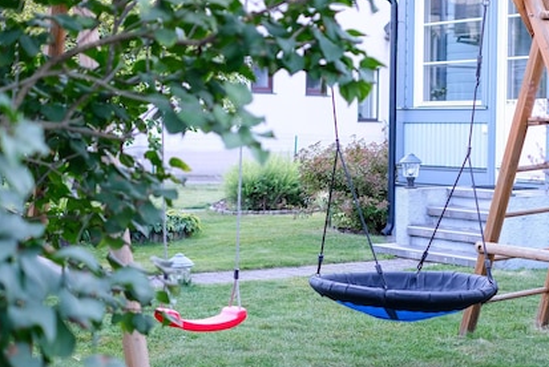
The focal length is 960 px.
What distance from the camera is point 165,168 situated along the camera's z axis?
2.34 meters

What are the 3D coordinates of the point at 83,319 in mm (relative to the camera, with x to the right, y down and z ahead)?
(-307, 219, 1560)

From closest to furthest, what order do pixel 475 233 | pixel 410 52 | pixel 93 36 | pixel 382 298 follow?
1. pixel 93 36
2. pixel 382 298
3. pixel 475 233
4. pixel 410 52

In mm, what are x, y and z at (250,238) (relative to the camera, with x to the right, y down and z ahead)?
(-280, 649, 11321)

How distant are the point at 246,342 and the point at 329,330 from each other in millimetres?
676

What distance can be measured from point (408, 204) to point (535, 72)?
4.74m

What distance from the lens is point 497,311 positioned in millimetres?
7178

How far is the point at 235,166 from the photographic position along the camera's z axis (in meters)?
14.4

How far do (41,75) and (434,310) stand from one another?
10.2 feet

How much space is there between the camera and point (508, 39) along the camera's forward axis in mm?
10430

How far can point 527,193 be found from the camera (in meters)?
9.56

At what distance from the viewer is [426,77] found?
11.4 metres

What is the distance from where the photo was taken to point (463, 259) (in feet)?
29.9

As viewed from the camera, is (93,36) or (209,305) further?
(209,305)

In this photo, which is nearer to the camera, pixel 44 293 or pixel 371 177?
pixel 44 293

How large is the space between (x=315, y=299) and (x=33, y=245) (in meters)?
5.98

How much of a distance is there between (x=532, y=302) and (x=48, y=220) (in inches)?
222

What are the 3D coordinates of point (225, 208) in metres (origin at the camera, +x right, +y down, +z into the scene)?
(-0.74, 0.37, 14.56)

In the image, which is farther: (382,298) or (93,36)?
(382,298)

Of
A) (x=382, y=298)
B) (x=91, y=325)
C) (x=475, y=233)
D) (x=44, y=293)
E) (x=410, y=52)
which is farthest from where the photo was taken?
(x=410, y=52)

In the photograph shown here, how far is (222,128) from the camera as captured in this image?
1882 mm

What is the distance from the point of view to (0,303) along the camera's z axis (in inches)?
59.3

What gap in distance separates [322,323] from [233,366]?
1376 mm
